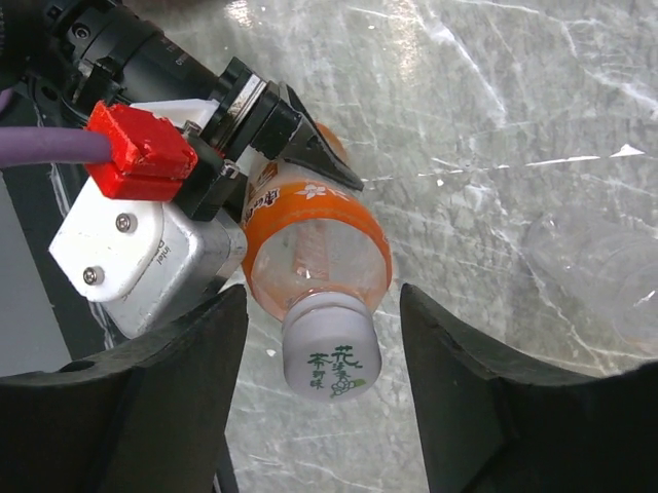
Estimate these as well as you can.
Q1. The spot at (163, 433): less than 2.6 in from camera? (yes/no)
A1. No

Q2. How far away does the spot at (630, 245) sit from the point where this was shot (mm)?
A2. 373

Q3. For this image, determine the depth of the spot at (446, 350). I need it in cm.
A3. 8.6

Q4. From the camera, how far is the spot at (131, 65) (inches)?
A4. 6.3

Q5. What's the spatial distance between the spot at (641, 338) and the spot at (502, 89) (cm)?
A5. 28.7

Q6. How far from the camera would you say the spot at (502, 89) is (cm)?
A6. 33.7

